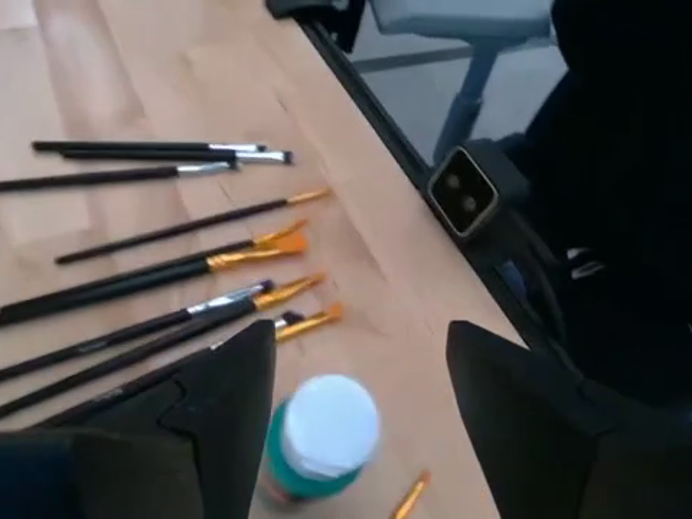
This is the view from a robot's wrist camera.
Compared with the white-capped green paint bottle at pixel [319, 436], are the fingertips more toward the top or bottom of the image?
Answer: top
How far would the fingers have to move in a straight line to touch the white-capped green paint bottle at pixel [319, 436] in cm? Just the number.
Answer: 3.5
